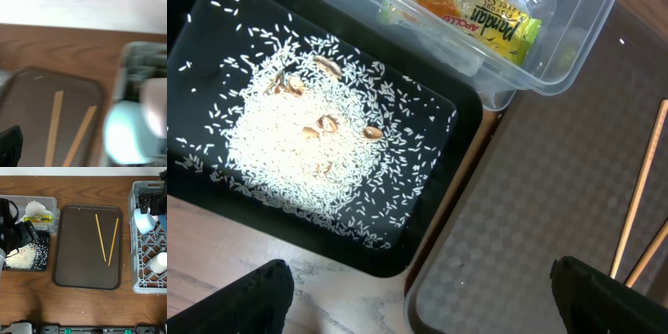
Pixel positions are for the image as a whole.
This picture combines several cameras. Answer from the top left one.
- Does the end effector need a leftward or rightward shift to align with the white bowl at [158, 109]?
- Right
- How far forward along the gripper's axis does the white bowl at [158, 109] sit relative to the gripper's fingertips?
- 5.6 in
